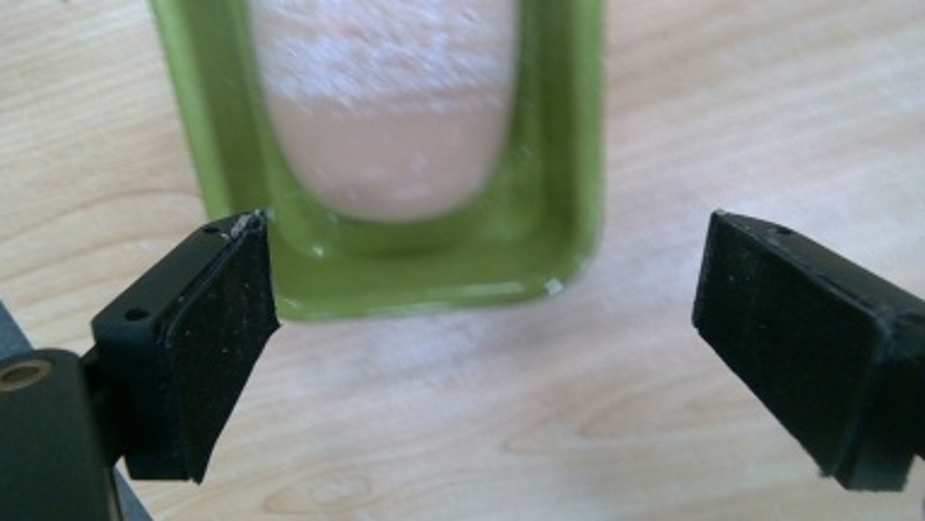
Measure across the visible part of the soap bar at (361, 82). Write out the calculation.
Physical span ≈ 5.5 cm
Edge pixels: (261, 82), (514, 82)
Span in the image = 514 - 261 = 253 px
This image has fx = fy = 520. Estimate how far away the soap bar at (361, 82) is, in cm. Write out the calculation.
Depth = focal length * physical span / span in the image = 520 * 5.5 / 253 = 11.3 cm
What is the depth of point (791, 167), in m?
0.15
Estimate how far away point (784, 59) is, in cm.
14.0
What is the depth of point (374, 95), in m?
0.11
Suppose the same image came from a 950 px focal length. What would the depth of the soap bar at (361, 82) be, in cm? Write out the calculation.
Depth = focal length * physical span / span in the image = 950 * 5.5 / 253 = 20.7 cm
